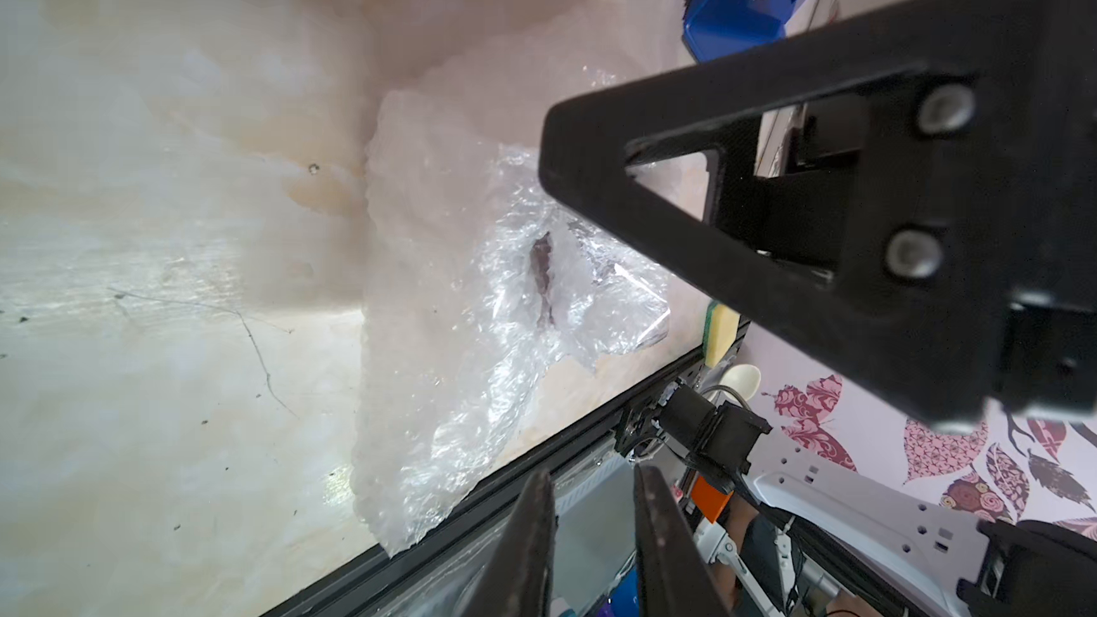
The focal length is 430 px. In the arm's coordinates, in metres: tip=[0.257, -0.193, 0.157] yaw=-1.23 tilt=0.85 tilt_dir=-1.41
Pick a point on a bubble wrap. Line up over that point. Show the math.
Bubble wrap: at (503, 287)
Spot straight below the gripper: (327, 255)
Gap right in the image ≈ 0.026 m
Gap up in the image ≈ 0.013 m (as if seen from straight overhead; perspective puts the point's pixel below the landing spot)
Image right, in the arm's axes = (cos(yaw), sin(yaw)) = (cos(-1.23), sin(-1.23)) = (0.334, -0.942)
Image up, in the arm's axes = (-sin(yaw), cos(yaw)) = (0.942, 0.334)
Move = gap right · image right + gap up · image up = 0.026 · (0.334, -0.942) + 0.013 · (0.942, 0.334) = (0.021, -0.020) m
Target = tip + move = (0.257, -0.193) + (0.021, -0.020) = (0.278, -0.213) m
Distance to move = √(0.021² + (-0.020)²) = 0.029 m
Lined up before moving (within 0.02 m)? 0.029 ≥ 0.02, so no
